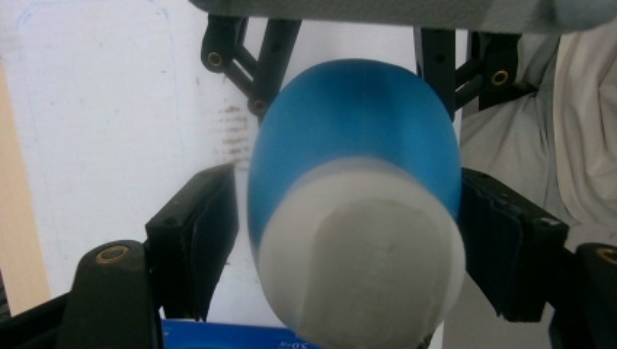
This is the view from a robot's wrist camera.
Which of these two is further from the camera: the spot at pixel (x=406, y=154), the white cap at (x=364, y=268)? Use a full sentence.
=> Of the spot at pixel (x=406, y=154) and the white cap at (x=364, y=268), the more remote from the camera is the spot at pixel (x=406, y=154).
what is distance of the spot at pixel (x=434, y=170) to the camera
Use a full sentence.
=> As far as I can tell, the spot at pixel (x=434, y=170) is 85 mm from the camera.
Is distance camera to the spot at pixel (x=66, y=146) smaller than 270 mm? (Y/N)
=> N.
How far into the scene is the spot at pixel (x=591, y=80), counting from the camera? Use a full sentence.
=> From the lens, the spot at pixel (x=591, y=80) is about 368 mm away.
